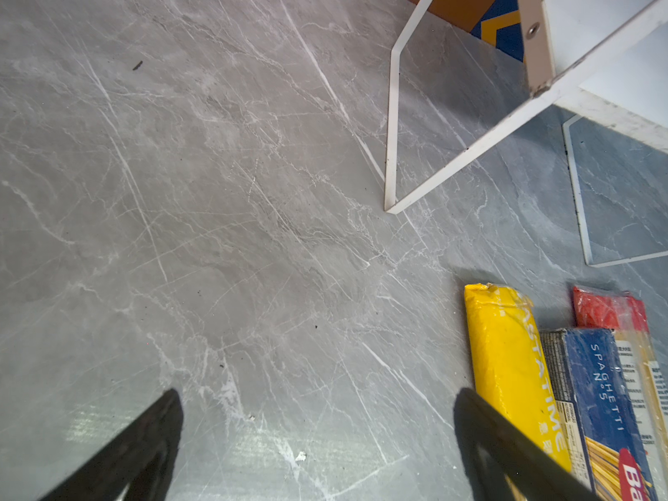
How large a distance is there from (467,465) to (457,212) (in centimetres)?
26.6

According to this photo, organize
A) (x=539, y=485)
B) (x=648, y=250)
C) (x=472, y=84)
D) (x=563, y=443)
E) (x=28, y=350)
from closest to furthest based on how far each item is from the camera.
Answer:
(x=539, y=485)
(x=28, y=350)
(x=563, y=443)
(x=472, y=84)
(x=648, y=250)

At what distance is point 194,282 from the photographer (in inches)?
8.33

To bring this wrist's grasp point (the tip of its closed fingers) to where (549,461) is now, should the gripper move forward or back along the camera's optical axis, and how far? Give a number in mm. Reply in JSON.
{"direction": "back", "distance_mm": 27}

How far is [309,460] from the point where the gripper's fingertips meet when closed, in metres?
0.152

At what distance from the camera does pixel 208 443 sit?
0.192 m

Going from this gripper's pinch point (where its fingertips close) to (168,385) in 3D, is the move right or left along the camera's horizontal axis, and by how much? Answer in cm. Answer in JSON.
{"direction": "left", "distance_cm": 11.0}

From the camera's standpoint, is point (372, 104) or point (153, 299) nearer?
point (153, 299)

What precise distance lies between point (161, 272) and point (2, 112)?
0.160 meters

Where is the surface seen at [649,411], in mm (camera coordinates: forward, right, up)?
(301, 313, -150)

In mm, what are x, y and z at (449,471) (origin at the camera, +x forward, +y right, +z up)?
(247, 96, -175)

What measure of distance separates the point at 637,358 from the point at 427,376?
9.44 inches

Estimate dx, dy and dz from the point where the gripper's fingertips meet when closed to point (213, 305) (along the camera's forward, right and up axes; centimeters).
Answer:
(11.8, -8.7, 1.0)

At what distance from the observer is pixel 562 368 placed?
28.2 cm

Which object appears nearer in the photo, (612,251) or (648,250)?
(612,251)

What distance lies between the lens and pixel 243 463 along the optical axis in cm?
19.6

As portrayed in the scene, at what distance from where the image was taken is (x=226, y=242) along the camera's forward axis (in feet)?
0.744

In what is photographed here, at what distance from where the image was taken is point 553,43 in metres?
0.145

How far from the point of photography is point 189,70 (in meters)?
0.250

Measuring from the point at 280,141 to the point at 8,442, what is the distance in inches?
10.64

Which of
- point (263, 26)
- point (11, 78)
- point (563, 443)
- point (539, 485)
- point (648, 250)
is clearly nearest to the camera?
point (539, 485)

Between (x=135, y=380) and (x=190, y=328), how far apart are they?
0.146 ft

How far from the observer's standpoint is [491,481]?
0.275 ft

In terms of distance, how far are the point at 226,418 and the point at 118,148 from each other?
21.1 centimetres

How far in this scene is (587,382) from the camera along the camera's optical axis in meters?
0.274

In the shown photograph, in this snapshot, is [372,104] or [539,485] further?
[372,104]

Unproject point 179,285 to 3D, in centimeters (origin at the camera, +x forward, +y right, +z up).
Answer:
(20.7, -11.7, -2.5)
